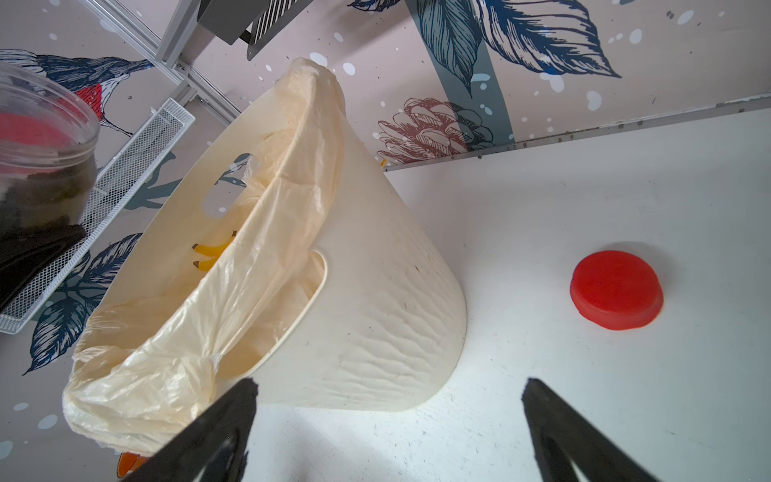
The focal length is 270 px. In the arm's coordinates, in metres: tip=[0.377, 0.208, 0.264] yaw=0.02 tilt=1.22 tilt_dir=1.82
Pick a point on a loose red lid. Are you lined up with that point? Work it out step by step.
Loose red lid: at (617, 290)
Spot straight below the gripper: (527, 448)
Gap right in the picture ≈ 0.120 m
Gap up in the picture ≈ 0.108 m
Picture right, in the arm's axes = (cos(yaw), sin(yaw)) = (cos(0.02), sin(0.02)) = (1.000, 0.020)
Picture up, in the arm's axes = (-sin(yaw), cos(yaw)) = (-0.020, 1.000)
Move = gap right × picture right + gap up × picture up = 0.120 × (1.000, 0.020) + 0.108 × (-0.020, 1.000) = (0.118, 0.110) m
New position = tip + move = (0.377, 0.208) + (0.118, 0.110) = (0.495, 0.318) m
Length of the move = √(0.118² + 0.110²) = 0.161 m
Lined up (within 0.02 m)? 0.161 ≥ 0.02, so no
